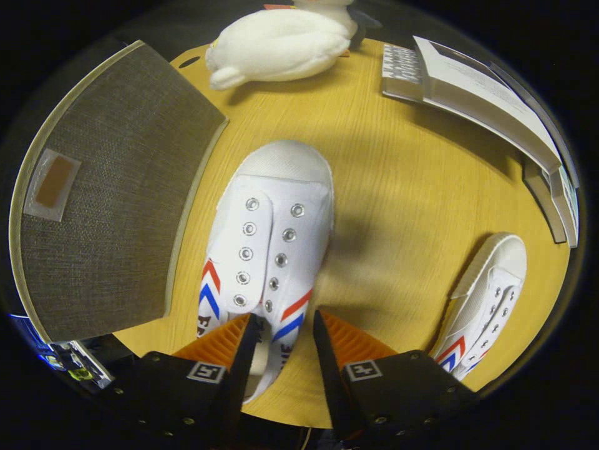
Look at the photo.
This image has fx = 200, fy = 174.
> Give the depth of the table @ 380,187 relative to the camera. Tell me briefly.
Somewhere near 196mm.
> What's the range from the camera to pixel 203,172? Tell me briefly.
209mm, roughly.
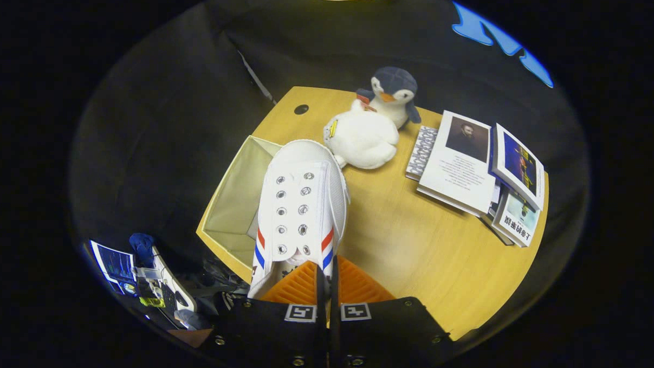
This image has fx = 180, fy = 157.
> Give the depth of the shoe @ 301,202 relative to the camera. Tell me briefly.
Somewhere near 143mm.
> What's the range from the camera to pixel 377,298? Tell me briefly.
76mm, roughly.
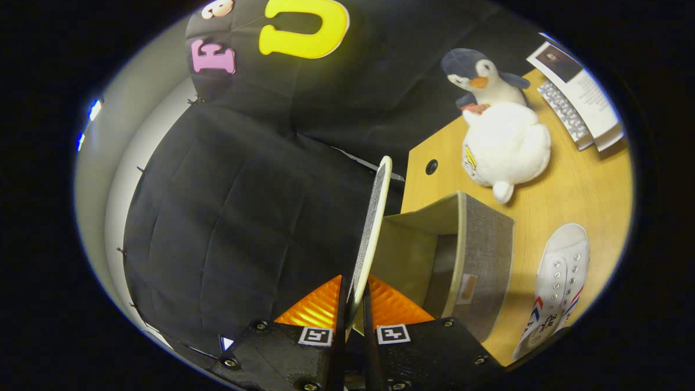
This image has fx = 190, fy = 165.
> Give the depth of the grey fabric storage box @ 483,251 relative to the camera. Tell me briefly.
Somewhere near 175mm.
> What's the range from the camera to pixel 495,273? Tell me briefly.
184mm, roughly.
